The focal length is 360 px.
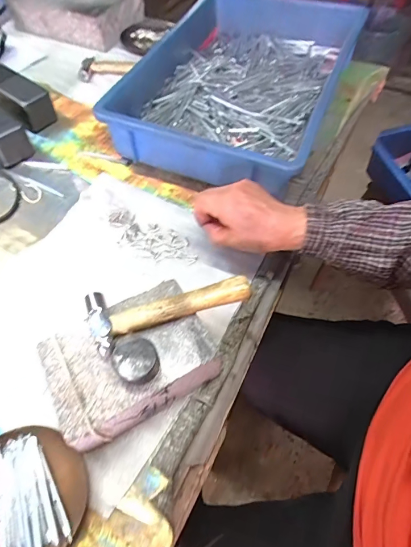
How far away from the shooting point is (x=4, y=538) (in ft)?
0.91

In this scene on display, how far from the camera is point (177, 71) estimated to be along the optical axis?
0.66m

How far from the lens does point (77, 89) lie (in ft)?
2.20

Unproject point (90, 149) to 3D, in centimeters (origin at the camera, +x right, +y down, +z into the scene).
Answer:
(-18.3, -19.5, 57.6)

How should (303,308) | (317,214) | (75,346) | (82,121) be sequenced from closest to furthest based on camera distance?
(75,346), (317,214), (82,121), (303,308)

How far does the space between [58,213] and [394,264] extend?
42.7 centimetres

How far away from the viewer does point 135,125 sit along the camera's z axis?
481 mm

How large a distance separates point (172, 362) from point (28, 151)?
441mm

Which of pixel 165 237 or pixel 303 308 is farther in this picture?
pixel 303 308

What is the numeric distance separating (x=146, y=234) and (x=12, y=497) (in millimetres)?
320

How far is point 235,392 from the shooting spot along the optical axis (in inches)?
14.63

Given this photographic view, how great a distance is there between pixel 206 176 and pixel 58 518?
428mm

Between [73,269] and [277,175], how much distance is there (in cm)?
27.8

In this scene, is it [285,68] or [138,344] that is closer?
[138,344]

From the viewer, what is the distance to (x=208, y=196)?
38.0 cm

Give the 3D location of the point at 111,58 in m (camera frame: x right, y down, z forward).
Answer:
(-0.185, -0.422, 0.728)

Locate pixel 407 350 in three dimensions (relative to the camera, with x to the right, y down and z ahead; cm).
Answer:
(22.4, 8.7, 39.9)

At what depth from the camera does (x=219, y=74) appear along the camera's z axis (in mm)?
644

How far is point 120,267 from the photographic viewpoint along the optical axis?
44.7 centimetres

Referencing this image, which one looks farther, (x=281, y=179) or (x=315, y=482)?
(x=315, y=482)

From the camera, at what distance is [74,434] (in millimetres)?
279

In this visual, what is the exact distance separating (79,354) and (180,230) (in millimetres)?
224

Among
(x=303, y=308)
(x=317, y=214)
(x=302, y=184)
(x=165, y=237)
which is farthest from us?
(x=303, y=308)
